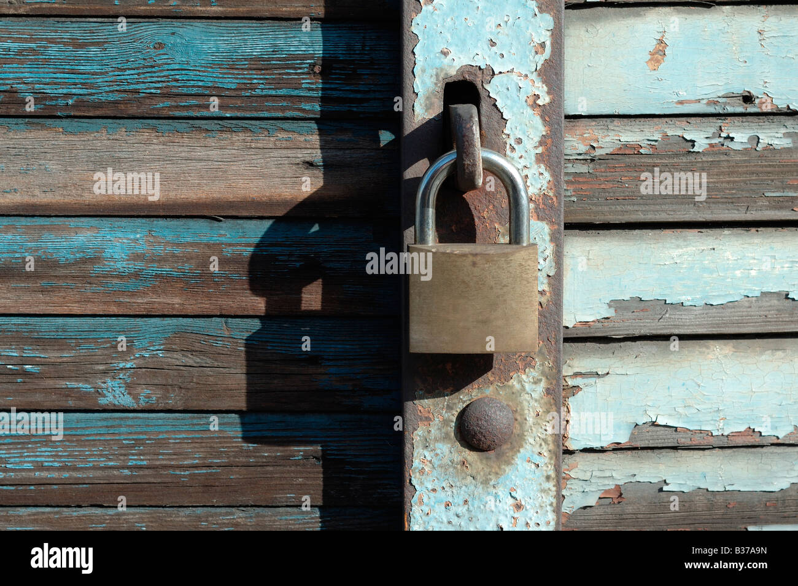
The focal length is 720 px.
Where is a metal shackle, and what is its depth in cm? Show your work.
Position in the image: (491, 166)
Opposite edges: (415, 196), (528, 195)
Apparent span = sqrt((528 - 415)^2 + (196 - 195)^2) = 113 px
Real span ≈ 4.3 cm
Depth = focal length * real span / apparent span = 720 * 4.3 / 113 = 27.4 cm
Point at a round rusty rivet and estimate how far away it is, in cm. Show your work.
Position in the image: (486, 423)
Opposite edges: (462, 435), (511, 411)
Apparent span = sqrt((511 - 462)^2 + (435 - 411)^2) = 55 px
Real span ≈ 2.3 cm
Depth = focal length * real span / apparent span = 720 * 2.3 / 55 = 30.1 cm
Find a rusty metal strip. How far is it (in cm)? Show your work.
Position in the image: (467, 145)
Opposite edges: (463, 104), (470, 190)
Apparent span = sqrt((470 - 463)^2 + (190 - 104)^2) = 86 px
Real span ≈ 3.2 cm
Depth = focal length * real span / apparent span = 720 * 3.2 / 86 = 26.8 cm
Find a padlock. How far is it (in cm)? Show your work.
Position in the image: (473, 276)
Opposite edges: (473, 353), (483, 148)
Apparent span = sqrt((483 - 473)^2 + (353 - 148)^2) = 205 px
Real span ≈ 7.6 cm
Depth = focal length * real span / apparent span = 720 * 7.6 / 205 = 26.7 cm
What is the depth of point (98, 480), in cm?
33.4
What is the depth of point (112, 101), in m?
0.327
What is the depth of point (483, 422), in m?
0.294
